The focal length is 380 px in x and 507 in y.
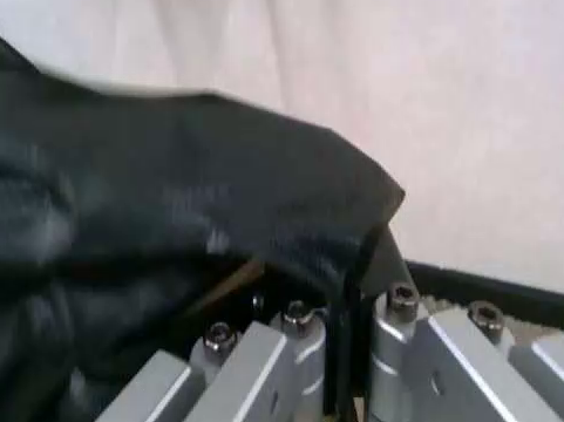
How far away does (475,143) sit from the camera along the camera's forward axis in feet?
1.33

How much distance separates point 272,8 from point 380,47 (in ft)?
0.37

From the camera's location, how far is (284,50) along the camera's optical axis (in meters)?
0.41

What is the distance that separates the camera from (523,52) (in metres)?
0.34

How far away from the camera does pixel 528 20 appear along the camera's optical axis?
325 millimetres

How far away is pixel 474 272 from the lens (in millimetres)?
508

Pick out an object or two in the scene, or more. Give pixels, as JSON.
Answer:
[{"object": "garbage bag", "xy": [197, 242]}]

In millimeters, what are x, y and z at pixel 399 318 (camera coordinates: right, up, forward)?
(29, -20, 94)

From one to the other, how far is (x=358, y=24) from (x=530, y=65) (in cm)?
15.6

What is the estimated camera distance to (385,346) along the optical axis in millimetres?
93

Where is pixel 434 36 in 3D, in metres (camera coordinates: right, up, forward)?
(0.141, 0.121, 0.356)

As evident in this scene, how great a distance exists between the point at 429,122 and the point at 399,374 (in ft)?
1.16

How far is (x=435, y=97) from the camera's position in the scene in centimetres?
38.9

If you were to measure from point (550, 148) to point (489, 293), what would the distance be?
0.582 feet

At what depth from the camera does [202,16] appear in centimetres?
41.8
